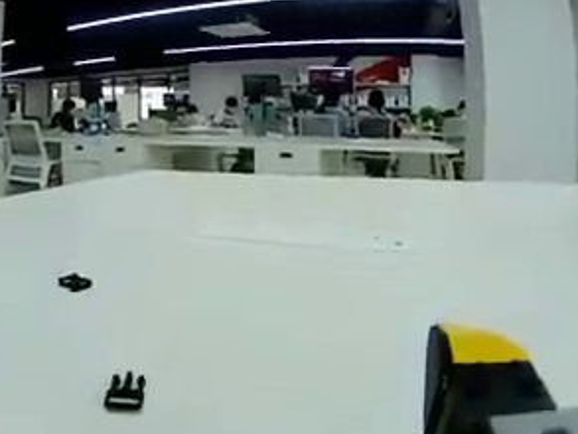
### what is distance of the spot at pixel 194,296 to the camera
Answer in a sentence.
That's 34.7 cm.

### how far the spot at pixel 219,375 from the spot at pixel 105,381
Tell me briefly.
About 6.9 cm apart.

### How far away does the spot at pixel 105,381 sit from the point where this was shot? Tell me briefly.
Close to 21.6 cm.

